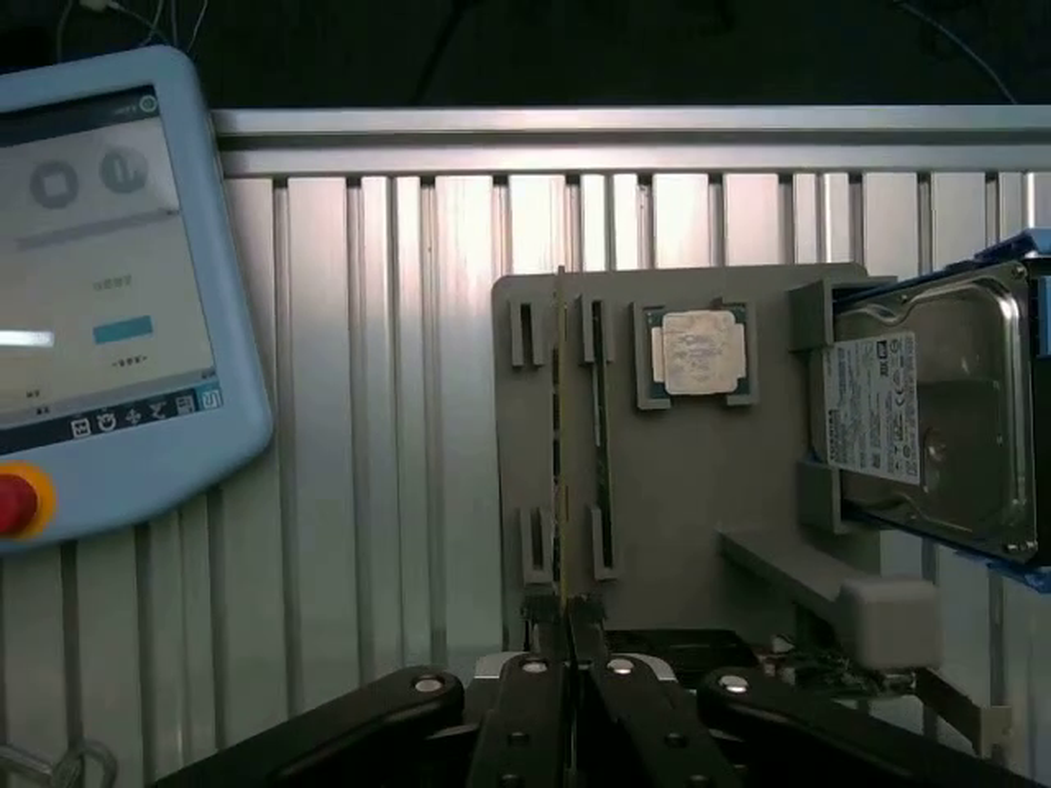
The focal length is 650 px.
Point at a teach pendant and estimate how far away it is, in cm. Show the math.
Location: (99, 279)
Edges: (135, 50), (135, 521)
Size in the image = 521 - 50 = 471 px
Actual size ~ 23.0 cm
Distance from the camera = focal length * actual size / size in the image = 650 * 23.0 / 471 = 31.7 cm
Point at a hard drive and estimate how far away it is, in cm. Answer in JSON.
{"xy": [927, 411], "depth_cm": 24.8}
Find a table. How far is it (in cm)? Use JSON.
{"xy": [380, 411], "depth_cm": 35.0}
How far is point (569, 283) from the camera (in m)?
0.34
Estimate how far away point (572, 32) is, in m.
1.18
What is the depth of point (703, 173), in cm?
35.6
